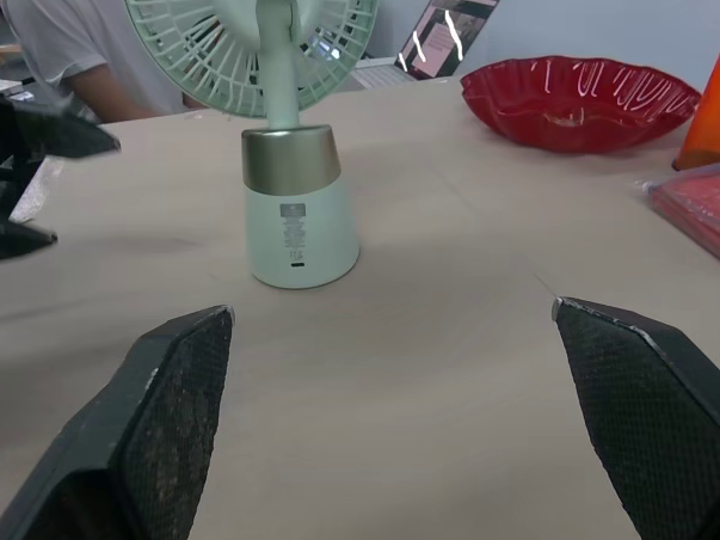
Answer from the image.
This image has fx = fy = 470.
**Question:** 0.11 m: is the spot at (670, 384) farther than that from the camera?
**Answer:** no

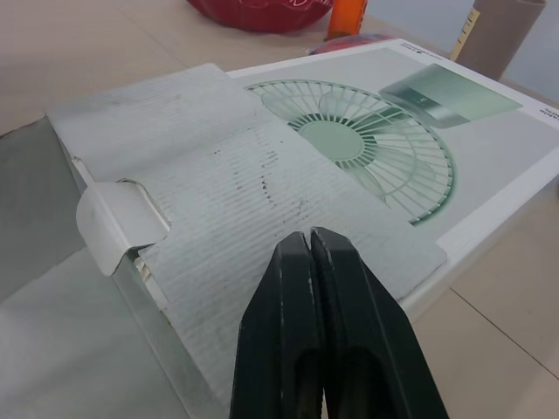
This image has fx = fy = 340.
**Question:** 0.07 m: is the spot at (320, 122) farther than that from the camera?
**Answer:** yes

